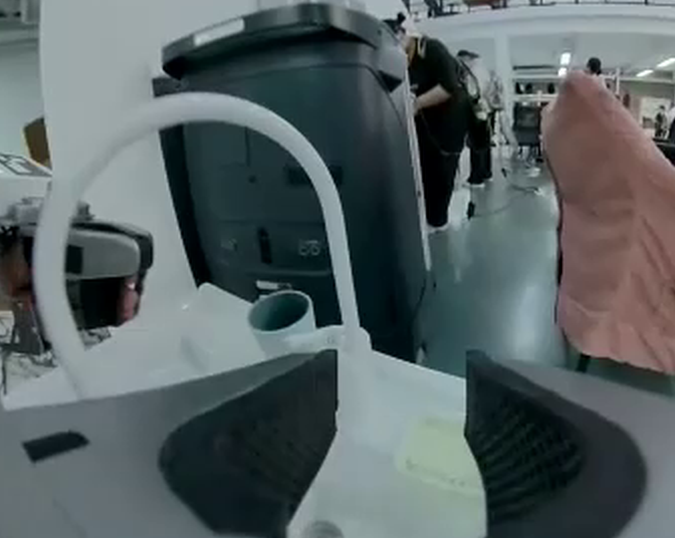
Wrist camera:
Prompt: Need depth of the point at (495, 274) from the camera.
Response: 141.3cm

Prompt: Is it more than 73cm from the camera to the point at (517, 306)?
Response: Yep

Prompt: Which of these two is further from the camera: the point at (599, 217), the point at (627, 167)?
Response: The point at (599, 217)

Prompt: Please estimate how far the point at (455, 278) lies from the point at (228, 201).
Response: 114.4cm

Prompt: Can you tell how far the point at (455, 278) is from the camera?
Response: 144.7cm

